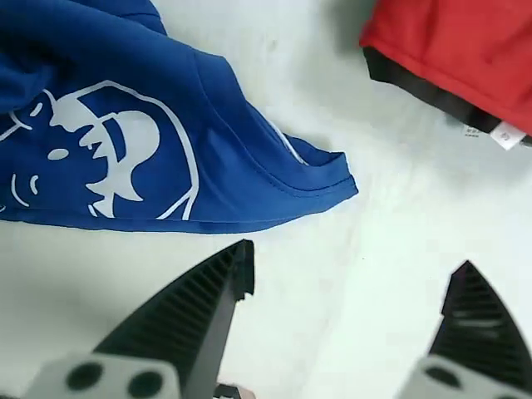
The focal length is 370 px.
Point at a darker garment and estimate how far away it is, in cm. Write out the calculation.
Location: (416, 87)
Edge pixels: (366, 59), (491, 131)
Span in pixels = sqrt((491 - 366)^2 + (131 - 59)^2) = 144 px
True span ≈ 8.0 cm
Depth = focal length * true span / span in pixels = 370 * 8.0 / 144 = 20.6 cm
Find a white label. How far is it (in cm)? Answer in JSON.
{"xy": [503, 134], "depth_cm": 20.3}
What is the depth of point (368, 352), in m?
0.277
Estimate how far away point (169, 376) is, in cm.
7.3
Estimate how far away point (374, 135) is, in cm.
24.4
